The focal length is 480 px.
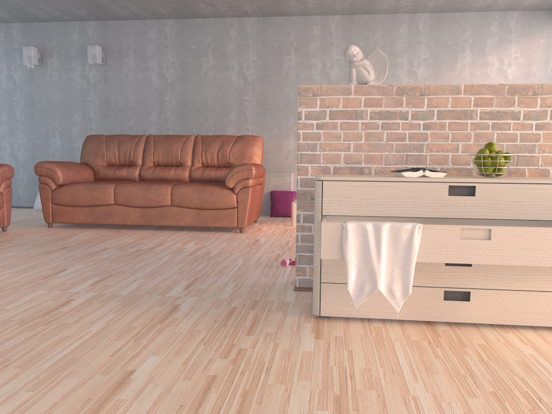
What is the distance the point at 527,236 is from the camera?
171cm

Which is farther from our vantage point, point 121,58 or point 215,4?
point 121,58

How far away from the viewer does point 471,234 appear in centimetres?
174

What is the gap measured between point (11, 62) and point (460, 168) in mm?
6266

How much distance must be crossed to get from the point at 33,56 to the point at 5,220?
284 centimetres

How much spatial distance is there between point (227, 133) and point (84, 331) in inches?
178

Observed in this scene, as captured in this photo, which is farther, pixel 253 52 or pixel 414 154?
pixel 253 52

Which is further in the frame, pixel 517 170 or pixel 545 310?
pixel 517 170

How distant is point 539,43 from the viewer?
5.63 meters

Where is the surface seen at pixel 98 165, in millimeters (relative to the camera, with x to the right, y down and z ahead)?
(-1961, -461, 5277)

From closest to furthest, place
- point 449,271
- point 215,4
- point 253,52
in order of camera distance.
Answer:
point 449,271 < point 215,4 < point 253,52

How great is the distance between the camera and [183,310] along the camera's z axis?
216cm

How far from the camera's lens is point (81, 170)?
5037mm

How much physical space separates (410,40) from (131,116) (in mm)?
3662

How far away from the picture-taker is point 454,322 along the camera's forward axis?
2.03 meters

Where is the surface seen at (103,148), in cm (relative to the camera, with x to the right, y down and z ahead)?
(-191, -65, 529)

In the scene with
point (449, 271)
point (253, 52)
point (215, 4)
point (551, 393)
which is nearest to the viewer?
point (551, 393)

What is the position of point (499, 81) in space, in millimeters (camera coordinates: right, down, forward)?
(2676, -1501, 5726)

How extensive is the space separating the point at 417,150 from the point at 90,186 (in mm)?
3338

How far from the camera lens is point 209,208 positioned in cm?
448

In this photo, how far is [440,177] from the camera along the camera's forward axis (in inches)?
80.6

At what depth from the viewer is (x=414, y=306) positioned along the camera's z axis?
1.99 meters

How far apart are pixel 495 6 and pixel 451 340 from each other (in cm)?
495
